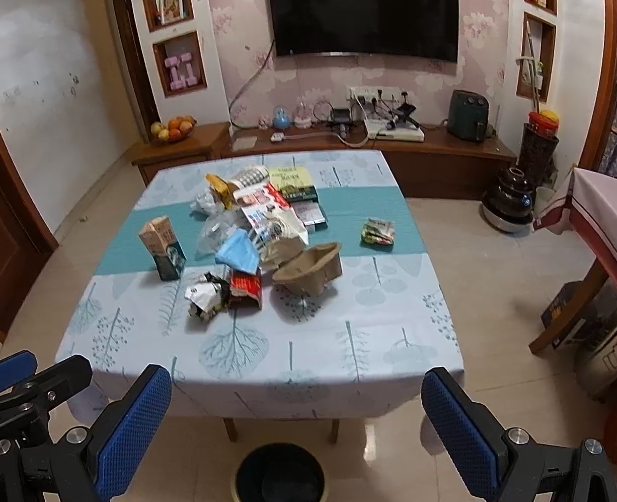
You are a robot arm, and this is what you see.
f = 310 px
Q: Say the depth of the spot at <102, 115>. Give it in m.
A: around 2.333 metres
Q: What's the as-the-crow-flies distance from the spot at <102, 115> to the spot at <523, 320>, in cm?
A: around 366.4 centimetres
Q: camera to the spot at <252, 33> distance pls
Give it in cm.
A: around 150.7 centimetres
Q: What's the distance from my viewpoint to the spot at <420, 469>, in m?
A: around 0.742 metres
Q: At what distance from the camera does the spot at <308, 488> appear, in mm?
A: around 734 millimetres
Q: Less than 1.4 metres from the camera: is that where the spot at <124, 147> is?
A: nope
